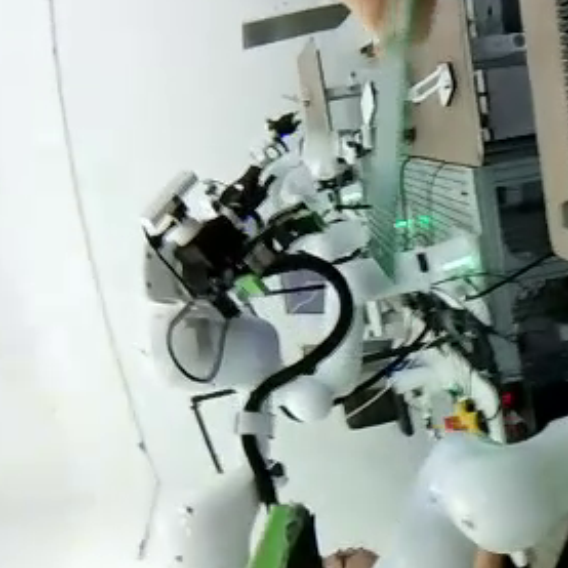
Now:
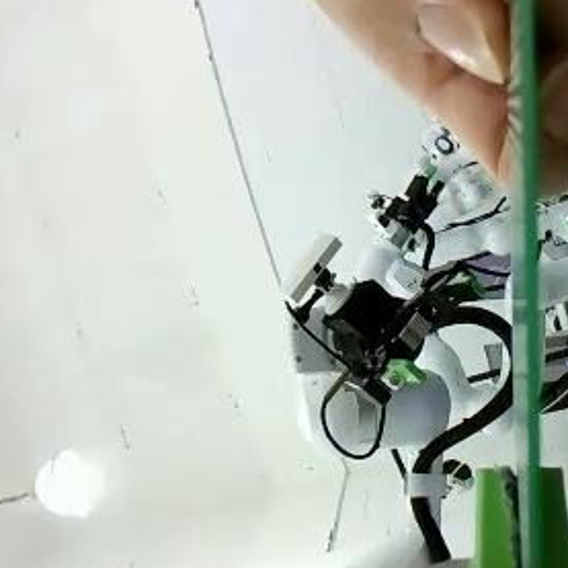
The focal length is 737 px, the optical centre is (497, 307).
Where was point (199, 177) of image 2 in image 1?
[32, 172]
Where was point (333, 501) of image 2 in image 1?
[144, 511]
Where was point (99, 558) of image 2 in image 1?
out of view
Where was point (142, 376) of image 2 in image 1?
out of view
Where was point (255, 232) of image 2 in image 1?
[81, 232]
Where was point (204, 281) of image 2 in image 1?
[27, 279]
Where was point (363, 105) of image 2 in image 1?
[198, 112]
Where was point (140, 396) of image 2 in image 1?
out of view
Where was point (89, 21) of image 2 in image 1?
out of view
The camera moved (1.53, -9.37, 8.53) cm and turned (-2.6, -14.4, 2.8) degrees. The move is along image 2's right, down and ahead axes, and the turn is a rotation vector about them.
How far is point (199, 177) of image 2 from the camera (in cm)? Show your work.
Same point in image 1: (32, 172)
Lens distortion: too large to triangulate
Depth ≈ 480.0 cm
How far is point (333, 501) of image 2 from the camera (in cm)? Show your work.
Same point in image 1: (144, 511)
Lens distortion: too large to triangulate
Depth ≈ 526.1 cm
